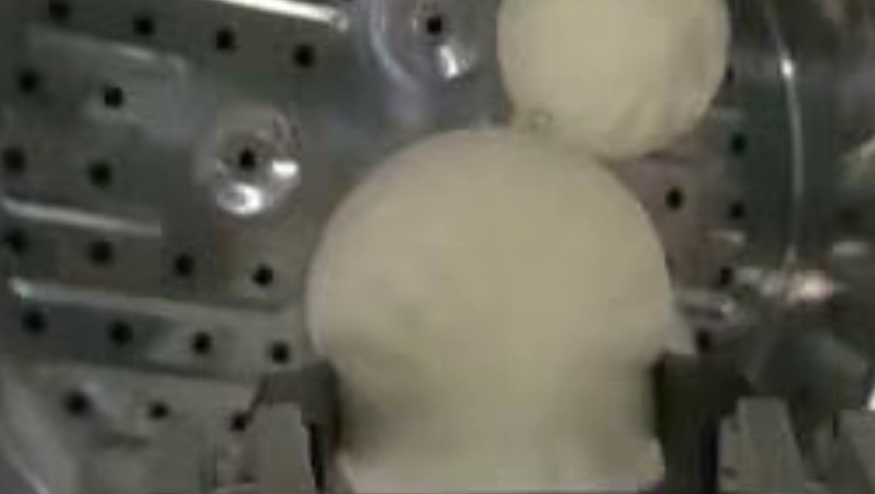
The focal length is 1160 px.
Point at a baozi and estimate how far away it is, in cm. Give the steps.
Location: (610, 29)
Edge pixels: (498, 35), (729, 35)
Size in the image = 729 - 498 = 231 px
True size ≈ 7.0 cm
Distance = focal length * true size / size in the image = 1160 * 7.0 / 231 = 35.2 cm
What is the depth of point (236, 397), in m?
0.357
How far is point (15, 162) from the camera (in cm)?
33.9
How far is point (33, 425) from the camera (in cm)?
34.0
